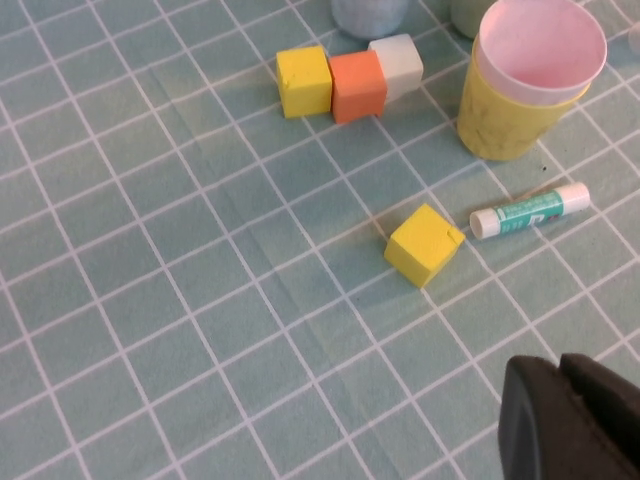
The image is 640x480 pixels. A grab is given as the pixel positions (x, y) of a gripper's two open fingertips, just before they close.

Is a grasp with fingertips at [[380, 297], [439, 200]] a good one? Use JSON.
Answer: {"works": true}

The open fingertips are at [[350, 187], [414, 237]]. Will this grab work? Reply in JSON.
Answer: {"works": false, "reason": "finger_hits_object"}

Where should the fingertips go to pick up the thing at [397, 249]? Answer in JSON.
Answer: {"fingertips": [[387, 226], [453, 280]]}

